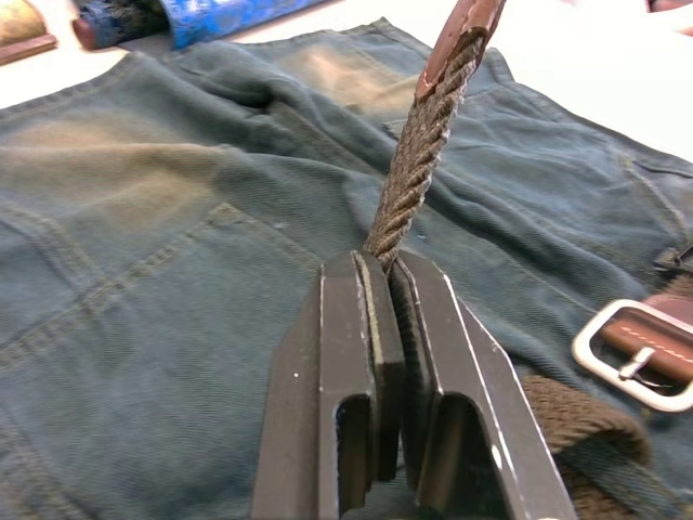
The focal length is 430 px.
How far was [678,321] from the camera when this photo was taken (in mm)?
189

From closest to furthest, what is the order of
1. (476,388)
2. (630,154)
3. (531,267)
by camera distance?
(476,388) < (531,267) < (630,154)

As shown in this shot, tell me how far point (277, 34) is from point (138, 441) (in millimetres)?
445

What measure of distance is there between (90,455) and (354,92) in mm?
319

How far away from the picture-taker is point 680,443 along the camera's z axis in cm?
16.1

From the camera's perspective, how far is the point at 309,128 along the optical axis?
0.294m

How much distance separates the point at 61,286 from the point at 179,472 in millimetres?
113

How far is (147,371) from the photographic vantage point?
0.178 m

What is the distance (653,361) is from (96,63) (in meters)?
0.481

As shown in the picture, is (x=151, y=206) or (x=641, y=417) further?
(x=151, y=206)

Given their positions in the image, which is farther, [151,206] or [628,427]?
[151,206]

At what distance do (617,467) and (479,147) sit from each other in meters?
0.239

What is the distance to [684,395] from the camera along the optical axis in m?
0.169

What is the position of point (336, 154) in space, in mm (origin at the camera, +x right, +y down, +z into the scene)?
(-6, -69, 283)

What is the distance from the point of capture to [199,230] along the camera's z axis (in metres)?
0.239

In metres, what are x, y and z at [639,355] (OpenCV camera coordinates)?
(0.128, 0.042, 0.182)

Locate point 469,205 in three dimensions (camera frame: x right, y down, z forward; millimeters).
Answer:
(75, -32, 256)

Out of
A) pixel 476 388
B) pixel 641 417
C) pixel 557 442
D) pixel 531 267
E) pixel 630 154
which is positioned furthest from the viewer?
pixel 630 154

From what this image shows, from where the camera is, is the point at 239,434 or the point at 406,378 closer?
the point at 406,378

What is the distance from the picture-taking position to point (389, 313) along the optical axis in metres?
0.069

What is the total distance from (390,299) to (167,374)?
140 millimetres

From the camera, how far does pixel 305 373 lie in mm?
61

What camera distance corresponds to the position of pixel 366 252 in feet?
0.280
